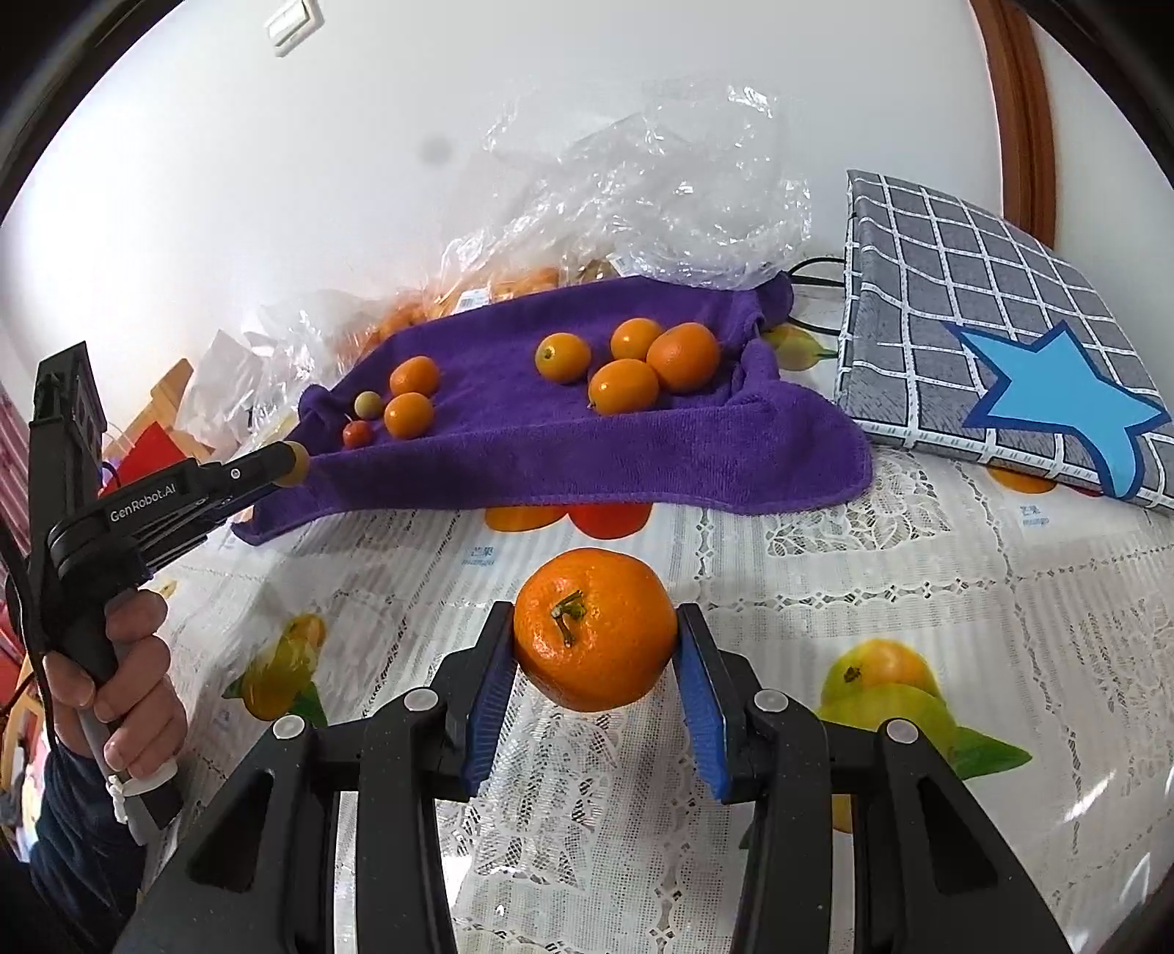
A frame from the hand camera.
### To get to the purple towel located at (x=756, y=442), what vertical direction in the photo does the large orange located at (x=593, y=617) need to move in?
up

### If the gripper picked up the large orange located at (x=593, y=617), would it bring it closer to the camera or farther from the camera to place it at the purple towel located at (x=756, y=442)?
farther

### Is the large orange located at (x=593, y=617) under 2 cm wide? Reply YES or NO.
NO

